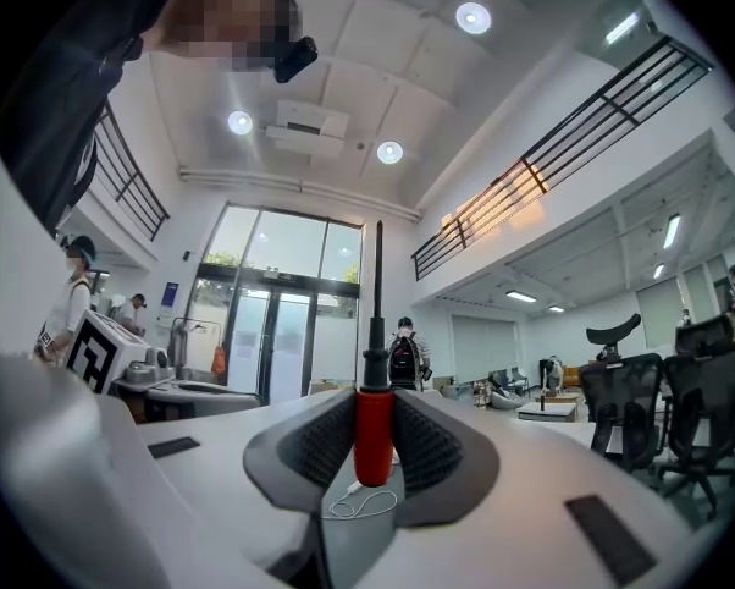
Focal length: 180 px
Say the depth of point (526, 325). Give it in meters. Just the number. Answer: 5.25
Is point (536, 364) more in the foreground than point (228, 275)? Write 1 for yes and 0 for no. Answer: 0
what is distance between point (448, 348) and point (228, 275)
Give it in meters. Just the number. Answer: 5.23
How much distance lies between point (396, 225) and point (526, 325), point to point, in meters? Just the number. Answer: 5.77
